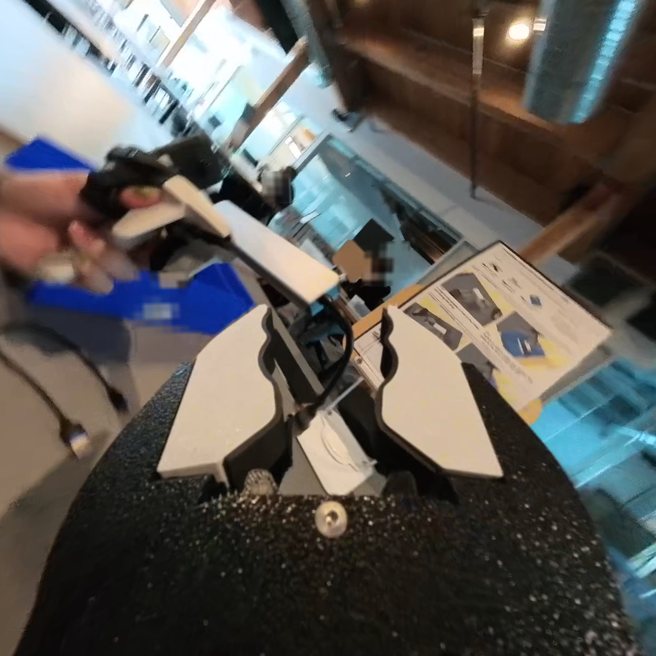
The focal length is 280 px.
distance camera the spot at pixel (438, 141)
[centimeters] 435.3 centimeters.
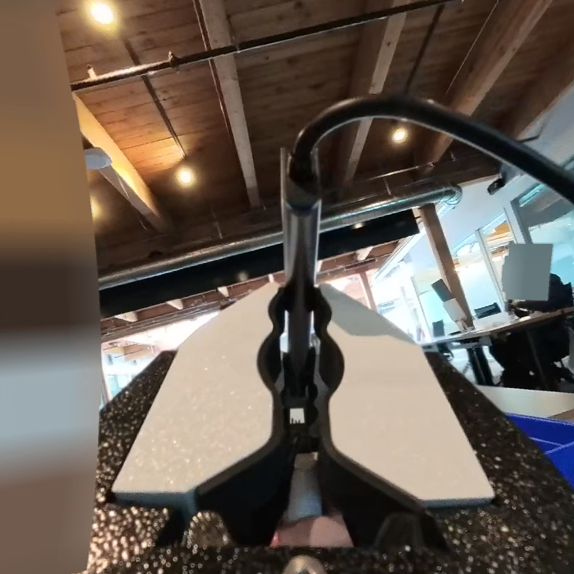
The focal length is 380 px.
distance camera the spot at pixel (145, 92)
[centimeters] 335.3 centimeters.
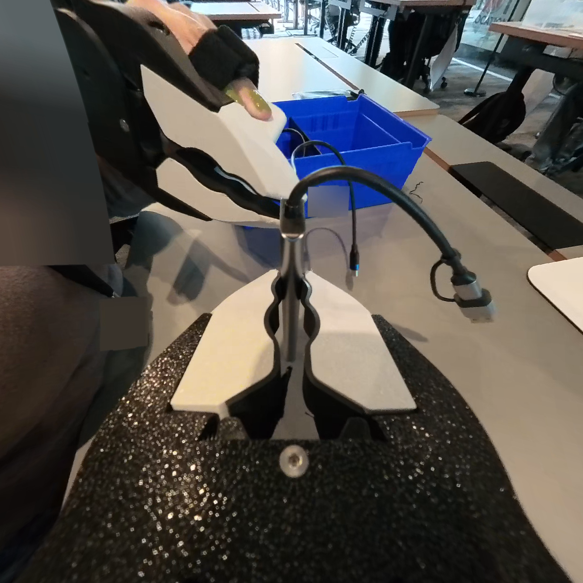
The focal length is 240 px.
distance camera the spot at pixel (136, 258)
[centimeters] 33.8 centimeters.
